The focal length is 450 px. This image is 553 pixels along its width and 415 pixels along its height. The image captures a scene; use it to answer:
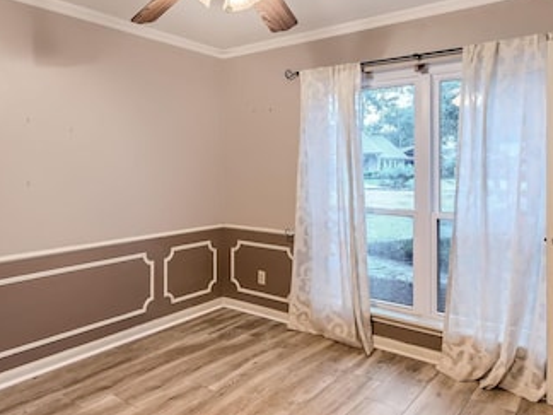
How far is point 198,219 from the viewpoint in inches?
161

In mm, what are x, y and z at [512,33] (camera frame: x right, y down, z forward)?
(1478, -1117, 2840)

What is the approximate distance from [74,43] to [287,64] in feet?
5.76

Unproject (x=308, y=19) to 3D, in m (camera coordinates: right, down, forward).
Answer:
(0.23, -1.47, 3.34)

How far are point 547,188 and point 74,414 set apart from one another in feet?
9.66

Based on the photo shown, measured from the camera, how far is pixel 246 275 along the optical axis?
14.0 ft

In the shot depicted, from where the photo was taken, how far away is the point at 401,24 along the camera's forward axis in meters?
3.23

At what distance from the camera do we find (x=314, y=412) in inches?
106

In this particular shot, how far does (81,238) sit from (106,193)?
1.21 ft

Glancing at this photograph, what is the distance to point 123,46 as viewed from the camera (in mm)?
3278

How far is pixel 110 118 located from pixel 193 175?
3.22ft

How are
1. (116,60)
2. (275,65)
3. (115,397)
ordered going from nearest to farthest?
(115,397)
(116,60)
(275,65)

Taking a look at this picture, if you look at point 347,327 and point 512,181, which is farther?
point 347,327

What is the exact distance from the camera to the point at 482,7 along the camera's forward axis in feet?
9.57

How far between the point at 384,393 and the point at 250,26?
108 inches

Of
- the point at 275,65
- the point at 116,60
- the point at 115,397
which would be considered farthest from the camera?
the point at 275,65

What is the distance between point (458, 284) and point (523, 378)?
60cm

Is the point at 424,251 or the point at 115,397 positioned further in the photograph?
the point at 424,251

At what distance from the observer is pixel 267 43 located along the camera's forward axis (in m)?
3.85

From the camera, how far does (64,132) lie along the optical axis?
116 inches

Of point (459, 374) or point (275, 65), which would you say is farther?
point (275, 65)

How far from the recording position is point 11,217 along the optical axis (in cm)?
273

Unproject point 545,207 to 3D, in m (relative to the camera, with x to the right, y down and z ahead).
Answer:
(1.56, -0.03, 2.79)
